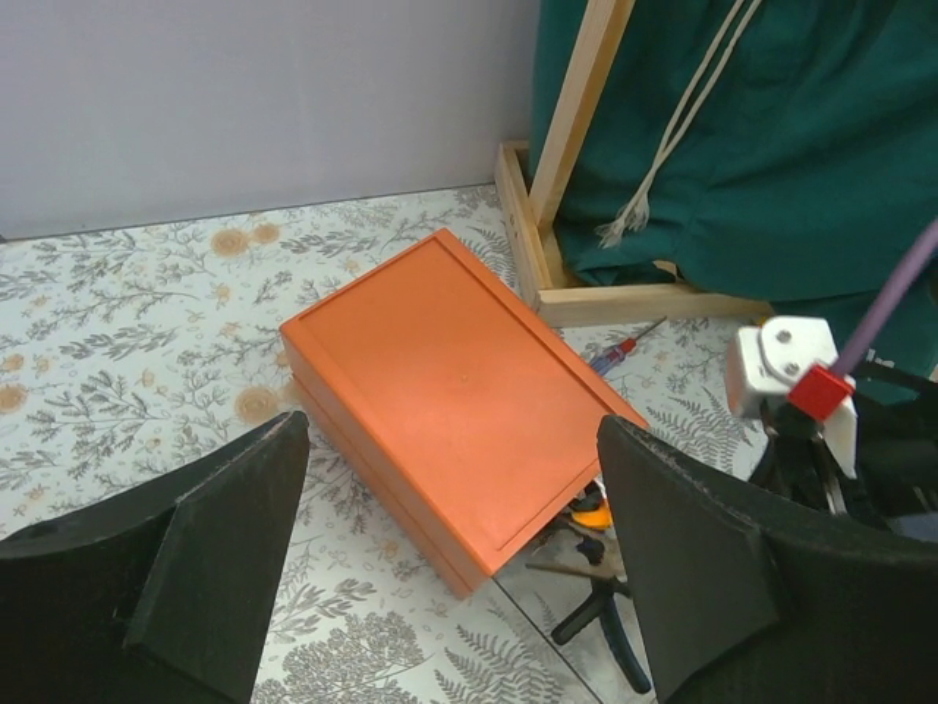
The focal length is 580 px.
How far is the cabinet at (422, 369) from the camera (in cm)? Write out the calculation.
True span ≈ 23.0 cm
Edges: (345, 286), (557, 514)
Span in the image = sqrt((557 - 345)^2 + (514 - 286)^2) = 311 px
Distance = focal length * true span / span in the image = 580 * 23.0 / 311 = 42.9 cm
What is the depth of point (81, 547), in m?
0.063
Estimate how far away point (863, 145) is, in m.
0.428
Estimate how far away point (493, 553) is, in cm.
36.0
